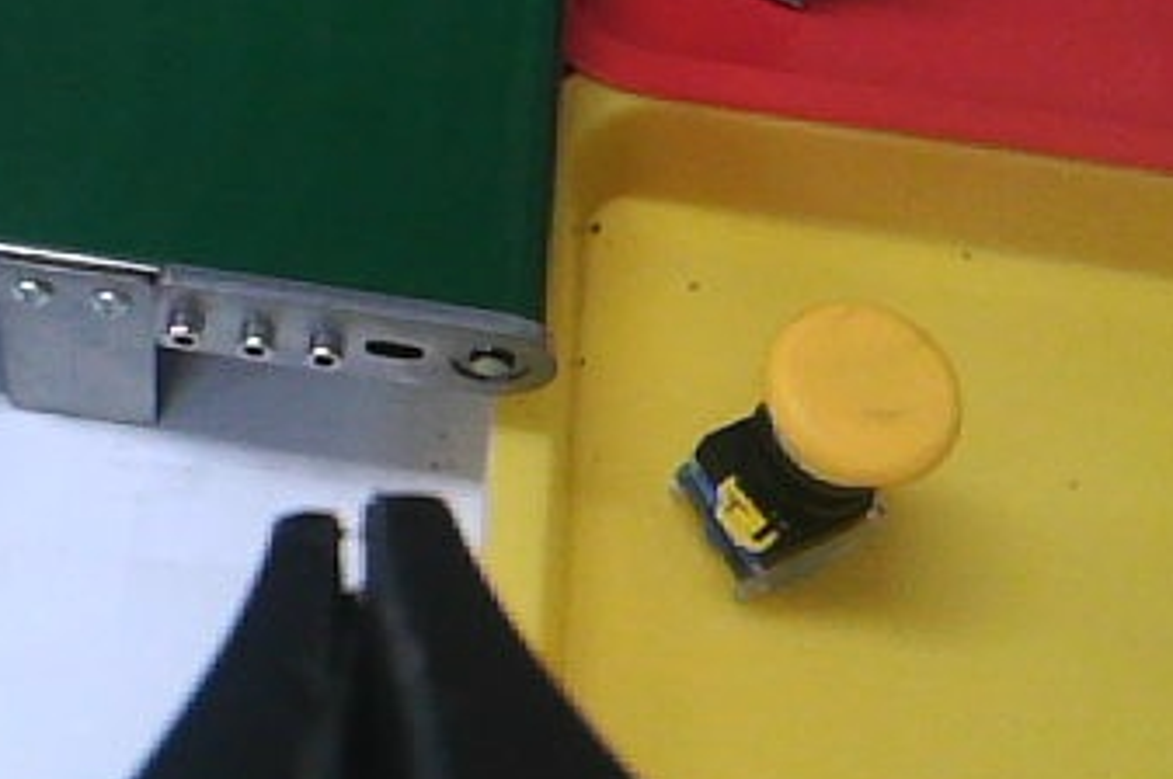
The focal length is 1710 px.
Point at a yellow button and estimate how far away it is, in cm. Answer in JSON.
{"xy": [857, 387], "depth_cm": 32.9}
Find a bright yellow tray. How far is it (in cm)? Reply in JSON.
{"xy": [1098, 759], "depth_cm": 37.0}
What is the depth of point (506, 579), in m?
0.354
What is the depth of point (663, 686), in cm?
37.1
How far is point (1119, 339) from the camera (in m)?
0.425
